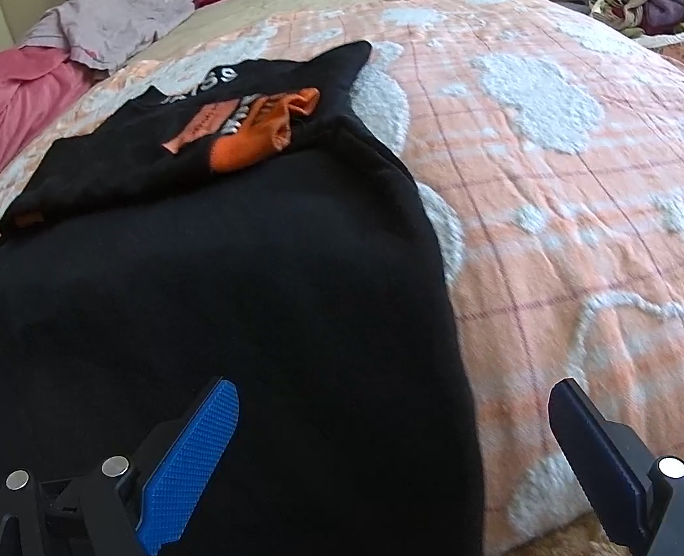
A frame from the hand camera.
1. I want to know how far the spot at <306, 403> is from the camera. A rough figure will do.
about 14 centimeters
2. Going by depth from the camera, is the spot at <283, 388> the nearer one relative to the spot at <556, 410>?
no
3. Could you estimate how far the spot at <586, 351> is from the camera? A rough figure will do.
about 13 centimeters
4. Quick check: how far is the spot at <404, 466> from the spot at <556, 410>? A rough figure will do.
about 6 centimeters
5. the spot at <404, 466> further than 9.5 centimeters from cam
yes
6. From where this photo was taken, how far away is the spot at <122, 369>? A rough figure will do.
about 17 centimeters
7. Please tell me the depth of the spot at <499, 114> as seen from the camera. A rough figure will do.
about 24 centimeters
